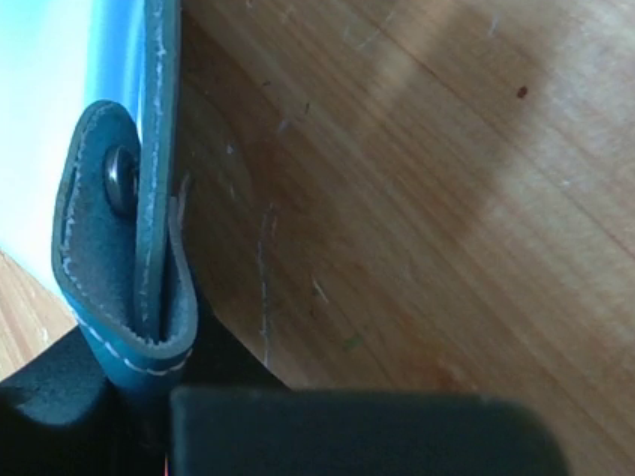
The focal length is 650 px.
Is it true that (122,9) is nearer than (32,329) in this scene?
Yes

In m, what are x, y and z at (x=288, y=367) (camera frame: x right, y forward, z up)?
(-0.006, 0.138, -0.027)

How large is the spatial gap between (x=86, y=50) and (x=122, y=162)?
5.5 centimetres

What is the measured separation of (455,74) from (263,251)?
5.4 cm

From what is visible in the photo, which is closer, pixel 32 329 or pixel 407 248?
pixel 407 248

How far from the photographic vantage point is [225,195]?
141 millimetres

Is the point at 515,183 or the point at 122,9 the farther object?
the point at 122,9

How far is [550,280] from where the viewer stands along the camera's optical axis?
0.332 feet

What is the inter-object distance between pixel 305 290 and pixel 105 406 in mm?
68

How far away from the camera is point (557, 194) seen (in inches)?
3.86

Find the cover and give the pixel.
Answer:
[167,382]

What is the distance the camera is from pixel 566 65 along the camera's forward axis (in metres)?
0.094

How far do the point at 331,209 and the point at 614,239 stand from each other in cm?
4.7

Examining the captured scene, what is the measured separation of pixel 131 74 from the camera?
129 mm

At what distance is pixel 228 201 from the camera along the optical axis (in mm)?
140

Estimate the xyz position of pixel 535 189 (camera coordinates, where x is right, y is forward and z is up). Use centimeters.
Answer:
(3.0, 10.0, 0.7)

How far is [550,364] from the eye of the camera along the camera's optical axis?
10.4 cm

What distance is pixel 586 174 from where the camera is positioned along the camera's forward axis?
0.095 meters
